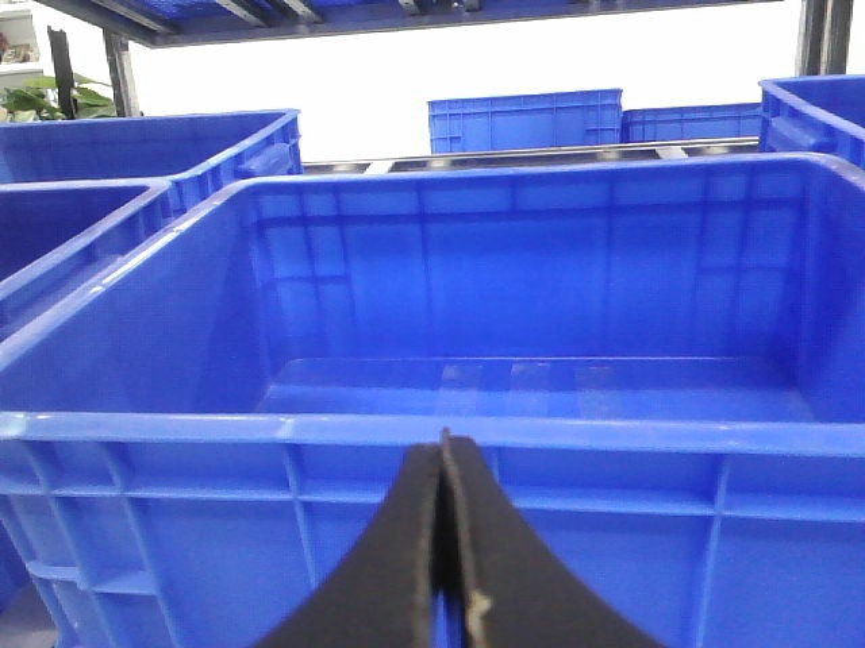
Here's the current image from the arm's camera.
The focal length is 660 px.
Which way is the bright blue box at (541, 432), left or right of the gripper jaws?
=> From what I can see, right.
